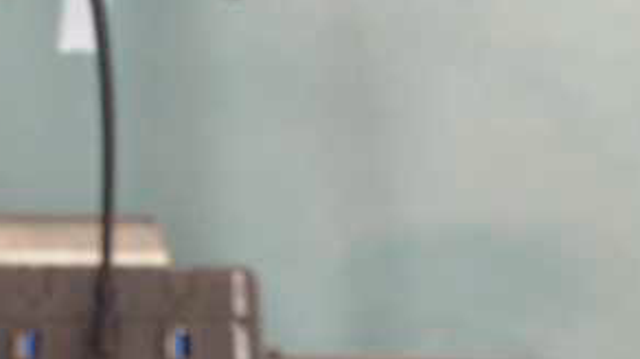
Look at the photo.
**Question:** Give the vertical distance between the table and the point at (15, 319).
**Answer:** about 5.1 centimeters

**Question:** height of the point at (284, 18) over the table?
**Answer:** about 0.0 centimeters

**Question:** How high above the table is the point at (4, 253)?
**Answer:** about 4.7 centimeters

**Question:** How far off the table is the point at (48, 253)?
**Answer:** about 4.7 centimeters

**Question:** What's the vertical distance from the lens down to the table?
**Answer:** about 35.1 centimeters

